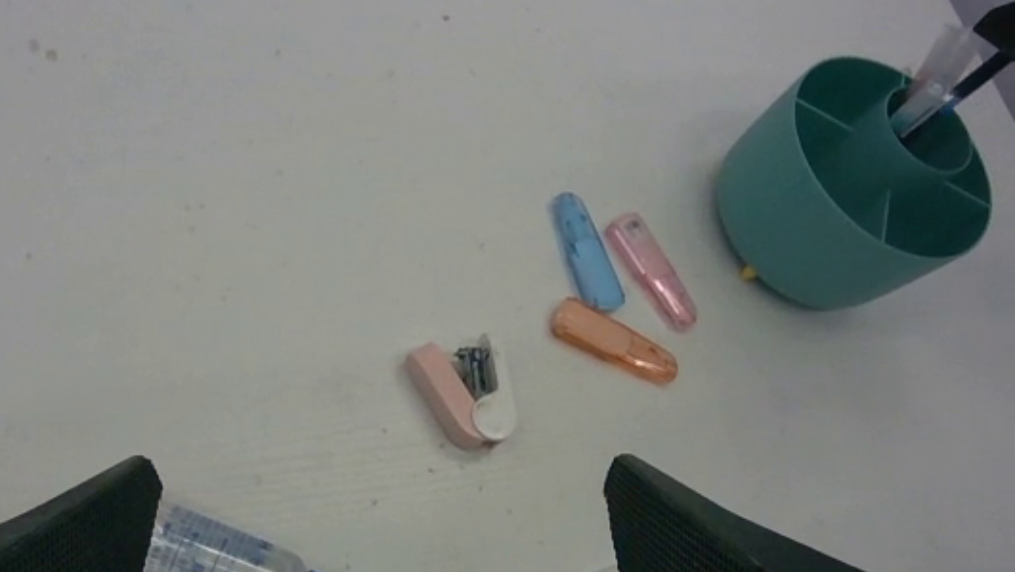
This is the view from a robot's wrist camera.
Edge to edge, the teal cup spans 138 mm.
Along the camera's viewing axis, the teal cup is 444 mm out.
